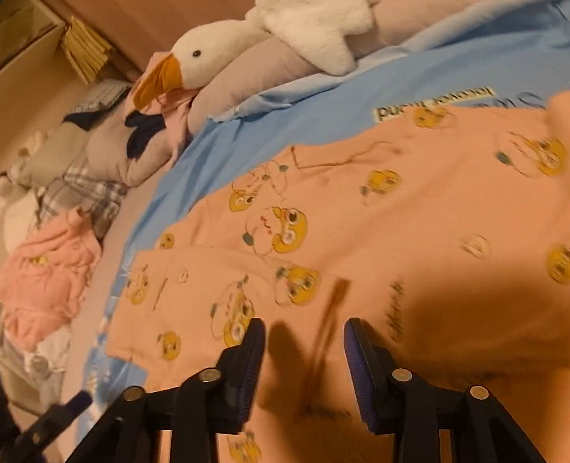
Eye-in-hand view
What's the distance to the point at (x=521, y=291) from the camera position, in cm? 7.4
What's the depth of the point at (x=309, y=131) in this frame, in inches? 9.6
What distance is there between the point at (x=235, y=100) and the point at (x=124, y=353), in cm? 38.0
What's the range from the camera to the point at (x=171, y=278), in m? 0.214
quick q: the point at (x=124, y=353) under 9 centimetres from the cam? no
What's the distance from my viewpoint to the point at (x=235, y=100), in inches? 15.3
